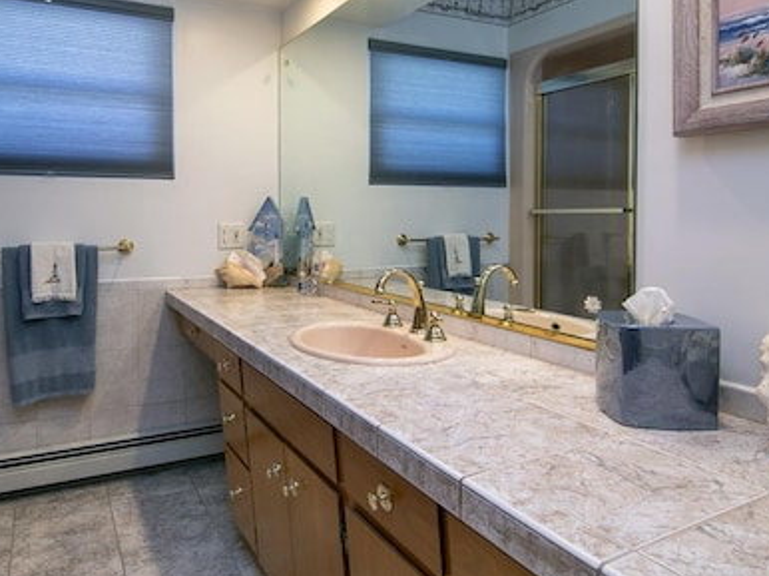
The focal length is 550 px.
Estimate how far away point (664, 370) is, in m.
0.856
